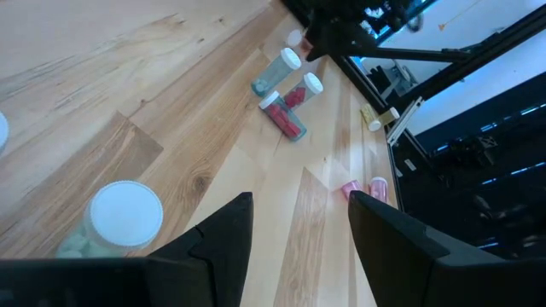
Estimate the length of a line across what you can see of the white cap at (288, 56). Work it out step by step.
Physical size ≈ 2.6 cm
Edge pixels: (282, 50), (299, 66)
Size in the image = √((299 − 282)² + (66 − 50)²) = 23 px
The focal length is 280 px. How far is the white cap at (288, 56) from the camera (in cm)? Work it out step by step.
Distance = focal length × physical size ÷ size in the image = 280 × 2.6 ÷ 23 = 31.7 cm
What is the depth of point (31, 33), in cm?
17.5
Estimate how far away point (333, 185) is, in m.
0.362
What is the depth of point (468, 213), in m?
0.836
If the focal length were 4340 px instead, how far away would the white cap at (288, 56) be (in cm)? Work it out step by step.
Distance = focal length × physical size ÷ size in the image = 4340 × 2.6 ÷ 23 = 490.6 cm
